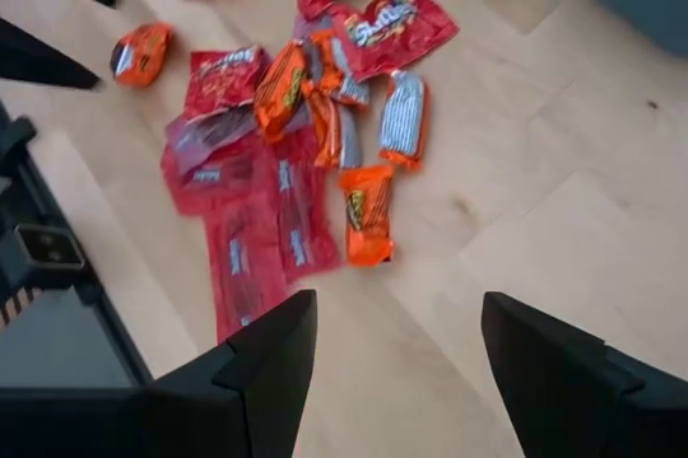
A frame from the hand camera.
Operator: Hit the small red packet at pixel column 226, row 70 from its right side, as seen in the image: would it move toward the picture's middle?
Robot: no
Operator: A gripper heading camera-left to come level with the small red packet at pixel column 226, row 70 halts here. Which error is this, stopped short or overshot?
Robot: stopped short
